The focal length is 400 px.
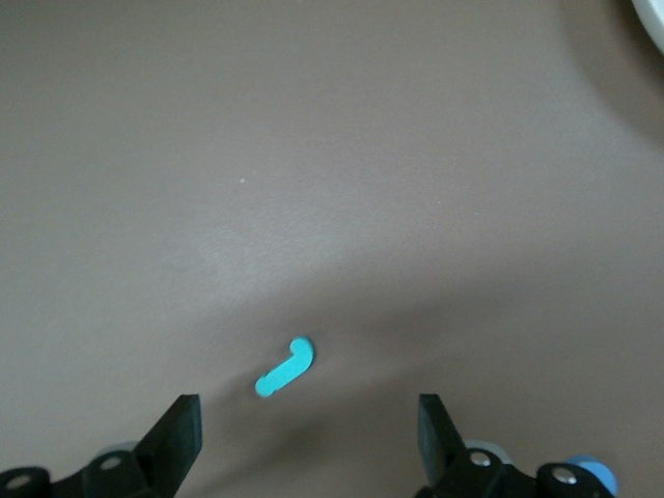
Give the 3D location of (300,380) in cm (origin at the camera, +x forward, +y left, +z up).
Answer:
(19.7, 1.7, -6.2)

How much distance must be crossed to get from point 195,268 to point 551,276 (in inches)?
7.03

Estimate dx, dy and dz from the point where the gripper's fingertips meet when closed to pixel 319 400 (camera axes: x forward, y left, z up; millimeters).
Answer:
(33, -2, -10)

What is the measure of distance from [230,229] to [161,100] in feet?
0.248

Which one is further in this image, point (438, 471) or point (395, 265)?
point (395, 265)

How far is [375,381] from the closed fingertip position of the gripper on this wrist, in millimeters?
45

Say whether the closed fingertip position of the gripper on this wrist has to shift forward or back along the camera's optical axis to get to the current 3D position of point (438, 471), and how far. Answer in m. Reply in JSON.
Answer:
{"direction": "back", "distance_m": 0.046}

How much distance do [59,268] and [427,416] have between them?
0.608ft

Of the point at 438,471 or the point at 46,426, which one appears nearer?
the point at 438,471

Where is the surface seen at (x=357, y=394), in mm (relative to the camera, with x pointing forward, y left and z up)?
(198, -11, -70)

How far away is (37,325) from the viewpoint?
0.196 metres

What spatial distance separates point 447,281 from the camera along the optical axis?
0.201 metres

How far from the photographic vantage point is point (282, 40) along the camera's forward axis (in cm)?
20.6

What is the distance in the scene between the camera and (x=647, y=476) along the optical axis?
199 mm

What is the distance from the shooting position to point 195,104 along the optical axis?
0.666 feet

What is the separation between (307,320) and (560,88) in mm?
176

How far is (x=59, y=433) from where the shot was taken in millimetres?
193

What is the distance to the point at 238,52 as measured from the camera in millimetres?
205

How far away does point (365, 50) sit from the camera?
206 millimetres

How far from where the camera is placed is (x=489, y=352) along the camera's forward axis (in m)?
0.200

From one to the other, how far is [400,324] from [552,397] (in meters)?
0.084

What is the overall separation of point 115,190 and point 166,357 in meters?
0.087

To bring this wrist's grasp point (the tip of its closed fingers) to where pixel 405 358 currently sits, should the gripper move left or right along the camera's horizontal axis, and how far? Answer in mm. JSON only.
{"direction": "right", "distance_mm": 45}

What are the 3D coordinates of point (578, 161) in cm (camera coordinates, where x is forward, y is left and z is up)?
(20.5, -12.5, 4.7)
